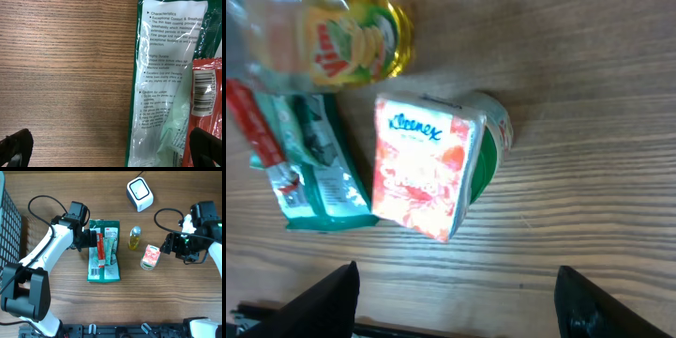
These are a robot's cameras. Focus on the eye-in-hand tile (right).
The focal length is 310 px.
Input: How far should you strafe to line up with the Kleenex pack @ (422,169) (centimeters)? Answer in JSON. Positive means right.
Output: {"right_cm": -2}
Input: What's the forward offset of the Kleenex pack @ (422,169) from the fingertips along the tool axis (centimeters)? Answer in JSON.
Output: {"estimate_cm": 7}
